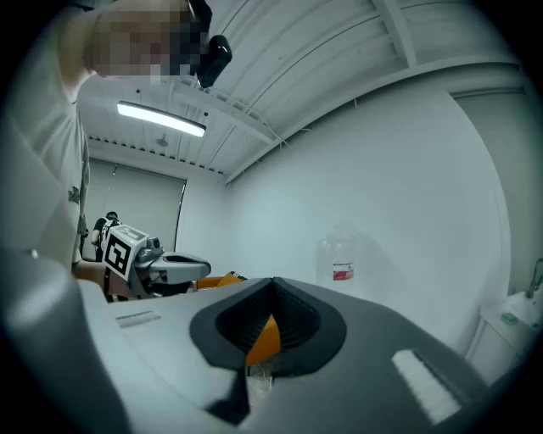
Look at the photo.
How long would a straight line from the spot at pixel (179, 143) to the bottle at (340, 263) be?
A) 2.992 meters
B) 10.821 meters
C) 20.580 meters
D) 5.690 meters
A

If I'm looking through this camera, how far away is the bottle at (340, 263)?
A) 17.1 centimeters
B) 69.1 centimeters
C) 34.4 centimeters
B

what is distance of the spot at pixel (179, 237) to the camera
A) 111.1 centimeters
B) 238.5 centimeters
B

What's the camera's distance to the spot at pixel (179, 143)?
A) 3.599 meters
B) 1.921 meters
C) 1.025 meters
B

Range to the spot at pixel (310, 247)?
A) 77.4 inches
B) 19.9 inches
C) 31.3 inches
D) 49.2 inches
D

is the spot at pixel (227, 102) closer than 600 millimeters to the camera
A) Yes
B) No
B

